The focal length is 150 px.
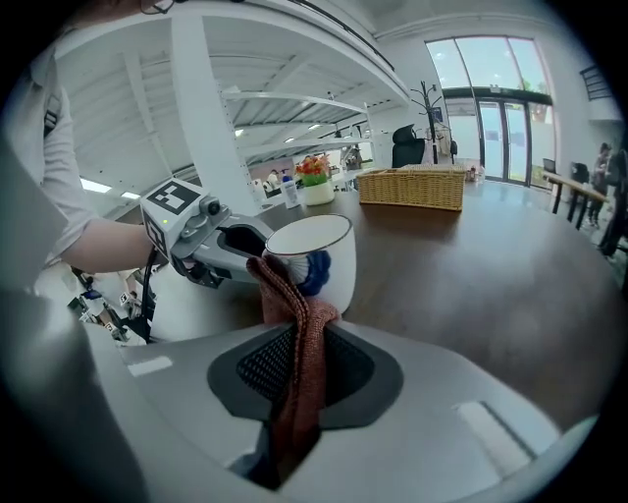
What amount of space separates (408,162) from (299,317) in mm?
1513

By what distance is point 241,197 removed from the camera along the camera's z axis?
82.8 cm

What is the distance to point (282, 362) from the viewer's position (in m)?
0.079

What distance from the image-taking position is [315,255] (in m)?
0.112

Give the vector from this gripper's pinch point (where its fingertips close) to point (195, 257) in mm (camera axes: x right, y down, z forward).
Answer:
(-126, -39, 36)

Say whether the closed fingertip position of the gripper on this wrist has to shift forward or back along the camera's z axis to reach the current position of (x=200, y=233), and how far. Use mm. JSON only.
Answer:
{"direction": "forward", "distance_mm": 46}

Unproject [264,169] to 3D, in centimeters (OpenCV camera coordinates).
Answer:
(-150.3, -236.7, 415.9)

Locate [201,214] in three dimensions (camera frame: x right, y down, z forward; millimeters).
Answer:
(-141, -39, 159)

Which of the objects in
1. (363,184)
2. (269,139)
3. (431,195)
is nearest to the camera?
(431,195)

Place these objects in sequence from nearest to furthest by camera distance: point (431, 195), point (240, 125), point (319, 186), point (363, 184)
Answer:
point (431, 195)
point (363, 184)
point (319, 186)
point (240, 125)

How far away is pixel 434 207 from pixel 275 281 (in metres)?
0.417

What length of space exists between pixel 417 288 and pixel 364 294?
0.066 m

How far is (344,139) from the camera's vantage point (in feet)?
4.674

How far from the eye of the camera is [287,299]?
0.334 feet

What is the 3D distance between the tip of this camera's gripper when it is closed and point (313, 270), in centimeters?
3.5

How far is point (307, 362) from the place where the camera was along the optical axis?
0.282 feet

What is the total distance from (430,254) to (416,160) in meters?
1.261

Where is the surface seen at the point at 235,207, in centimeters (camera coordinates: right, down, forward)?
(-48.5, -23.7, 84.2)

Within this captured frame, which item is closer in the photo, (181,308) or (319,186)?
(181,308)

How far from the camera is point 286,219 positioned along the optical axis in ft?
1.700

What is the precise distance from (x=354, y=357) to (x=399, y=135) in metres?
1.705

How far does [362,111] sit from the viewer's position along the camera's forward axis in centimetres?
156.5

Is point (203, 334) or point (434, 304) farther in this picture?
point (203, 334)

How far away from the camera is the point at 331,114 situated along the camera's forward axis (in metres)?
1.534

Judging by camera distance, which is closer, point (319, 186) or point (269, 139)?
point (319, 186)

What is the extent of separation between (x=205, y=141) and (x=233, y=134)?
16.8 centimetres

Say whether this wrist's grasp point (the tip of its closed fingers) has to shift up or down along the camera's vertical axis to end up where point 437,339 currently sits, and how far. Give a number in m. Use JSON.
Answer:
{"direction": "down", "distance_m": 0.032}
